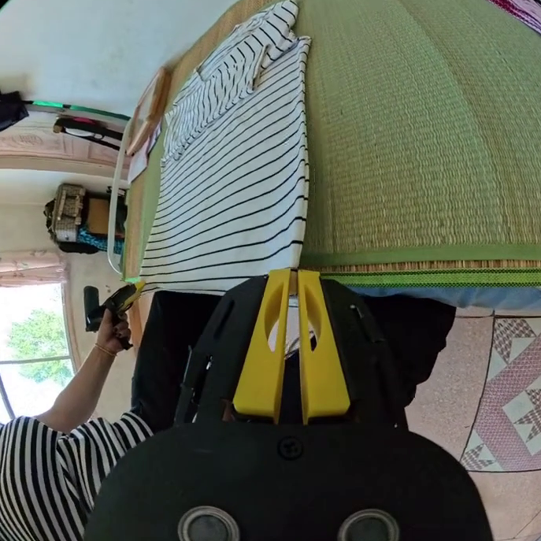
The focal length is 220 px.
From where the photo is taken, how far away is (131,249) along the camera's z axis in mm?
915

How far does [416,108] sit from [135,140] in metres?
1.13

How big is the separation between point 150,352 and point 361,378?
1.855 ft

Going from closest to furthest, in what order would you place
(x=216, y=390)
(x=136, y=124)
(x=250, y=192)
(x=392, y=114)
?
(x=216, y=390), (x=392, y=114), (x=250, y=192), (x=136, y=124)

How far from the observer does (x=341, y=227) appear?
0.742 ft

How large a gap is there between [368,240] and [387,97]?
0.568 ft

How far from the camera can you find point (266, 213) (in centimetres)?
29.3

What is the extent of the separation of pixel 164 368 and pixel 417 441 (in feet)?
1.79

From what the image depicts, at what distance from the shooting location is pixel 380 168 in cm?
19.5

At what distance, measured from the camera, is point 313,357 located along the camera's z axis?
72mm

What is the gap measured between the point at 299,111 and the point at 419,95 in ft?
0.52

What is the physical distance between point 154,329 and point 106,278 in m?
2.75

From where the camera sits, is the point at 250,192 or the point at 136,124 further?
the point at 136,124

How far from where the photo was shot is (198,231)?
430 mm

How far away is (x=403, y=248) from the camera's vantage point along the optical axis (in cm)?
17.8

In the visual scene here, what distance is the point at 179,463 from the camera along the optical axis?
39 mm

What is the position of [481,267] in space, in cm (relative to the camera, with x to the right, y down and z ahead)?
(17.0, -0.4, 12.8)

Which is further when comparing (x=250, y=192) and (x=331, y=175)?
(x=250, y=192)

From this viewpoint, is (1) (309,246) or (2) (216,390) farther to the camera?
(1) (309,246)

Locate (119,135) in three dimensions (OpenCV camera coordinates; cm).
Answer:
(-96.0, -83.9, 106.5)

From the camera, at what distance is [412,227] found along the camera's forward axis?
0.17 metres

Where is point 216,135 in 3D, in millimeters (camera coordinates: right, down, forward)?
(-121, -290, 426)

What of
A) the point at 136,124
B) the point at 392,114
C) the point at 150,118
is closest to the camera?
the point at 392,114
